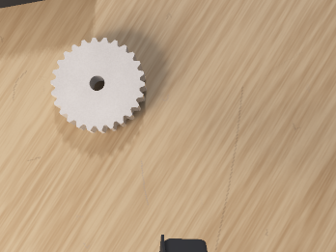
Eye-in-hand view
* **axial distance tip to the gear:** 10.7 cm
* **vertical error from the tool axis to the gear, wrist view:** 1.0 cm up
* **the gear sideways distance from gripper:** 0.7 cm to the right
